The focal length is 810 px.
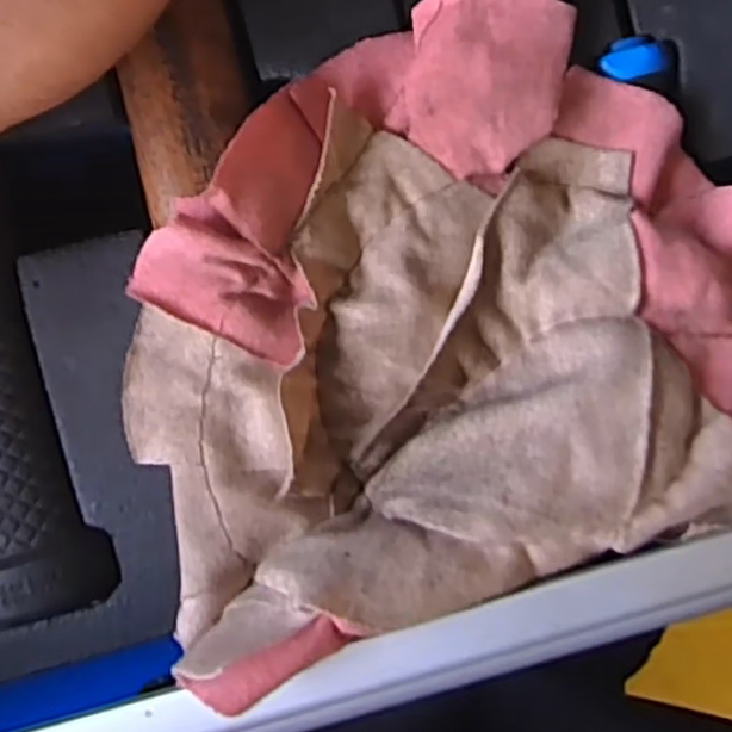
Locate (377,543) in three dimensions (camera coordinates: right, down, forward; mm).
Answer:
(3, 36, 170)

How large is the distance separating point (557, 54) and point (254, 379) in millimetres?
105

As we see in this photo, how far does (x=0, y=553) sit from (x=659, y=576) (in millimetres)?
151

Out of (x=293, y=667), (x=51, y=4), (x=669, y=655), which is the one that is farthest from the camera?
(x=669, y=655)

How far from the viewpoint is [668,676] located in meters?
0.76

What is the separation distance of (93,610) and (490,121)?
0.15 m

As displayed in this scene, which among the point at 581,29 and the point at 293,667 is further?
the point at 581,29

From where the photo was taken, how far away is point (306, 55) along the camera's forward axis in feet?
0.63

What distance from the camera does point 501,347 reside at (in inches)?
7.55

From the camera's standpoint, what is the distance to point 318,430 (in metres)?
0.19

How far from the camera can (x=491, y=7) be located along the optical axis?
0.594ft

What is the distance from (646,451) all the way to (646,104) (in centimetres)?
8.6

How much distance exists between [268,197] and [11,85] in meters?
0.06

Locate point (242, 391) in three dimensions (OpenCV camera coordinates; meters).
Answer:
(-0.028, 0.006, 0.189)

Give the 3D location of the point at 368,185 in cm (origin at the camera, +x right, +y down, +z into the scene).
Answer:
(0.1, -4.3, 18.9)

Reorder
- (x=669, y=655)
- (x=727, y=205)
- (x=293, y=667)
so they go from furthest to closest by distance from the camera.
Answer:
(x=669, y=655), (x=727, y=205), (x=293, y=667)

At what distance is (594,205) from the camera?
189 mm

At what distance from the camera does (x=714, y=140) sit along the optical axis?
19.7 cm

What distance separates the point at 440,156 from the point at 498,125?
0.61 inches

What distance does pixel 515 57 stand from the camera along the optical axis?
184mm

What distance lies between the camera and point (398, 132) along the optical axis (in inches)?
7.48

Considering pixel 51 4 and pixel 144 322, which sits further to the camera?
pixel 144 322
